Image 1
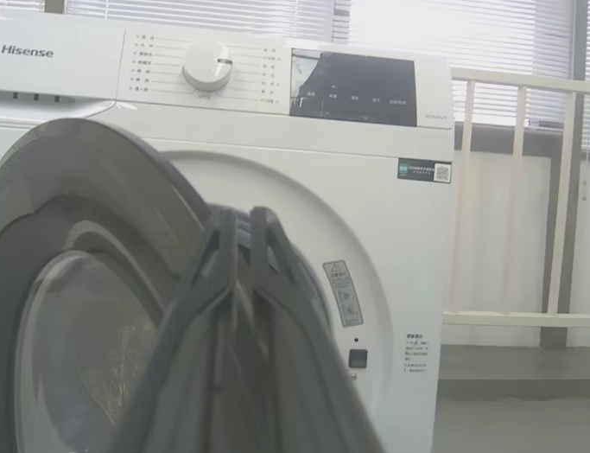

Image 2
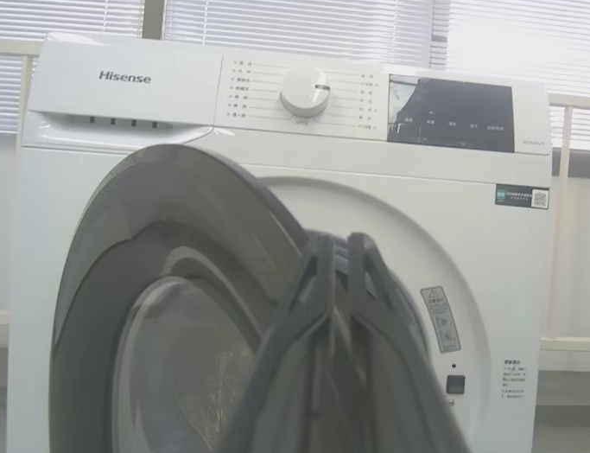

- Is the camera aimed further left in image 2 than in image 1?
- Yes.
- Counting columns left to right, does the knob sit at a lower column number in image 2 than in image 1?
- No.
